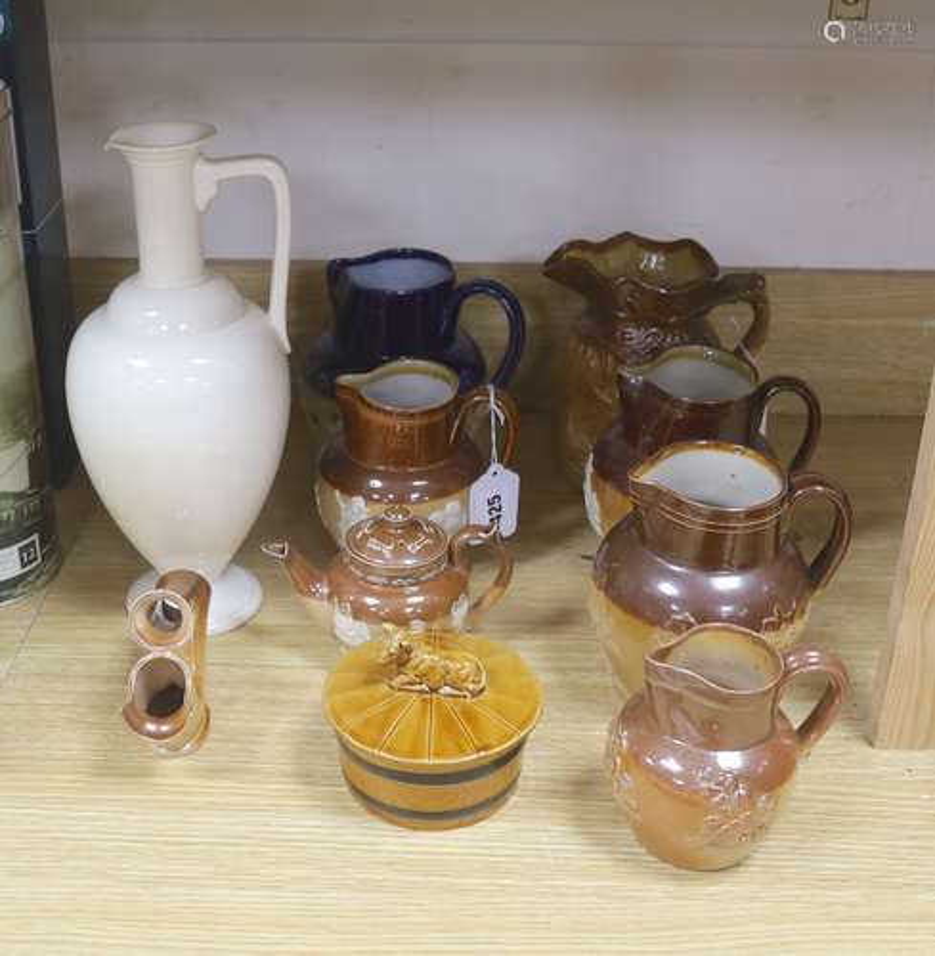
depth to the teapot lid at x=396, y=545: 1.44 m
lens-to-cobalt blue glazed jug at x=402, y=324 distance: 1.59 m
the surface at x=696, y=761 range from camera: 1.28 m
